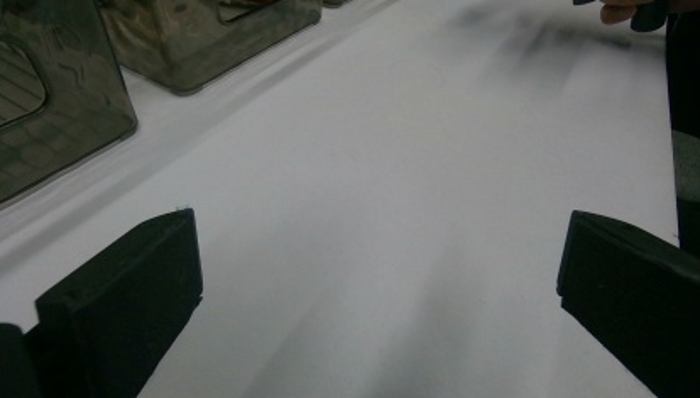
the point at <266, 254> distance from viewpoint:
153 millimetres
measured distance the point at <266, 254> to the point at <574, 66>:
291 millimetres
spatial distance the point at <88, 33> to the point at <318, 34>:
170 millimetres
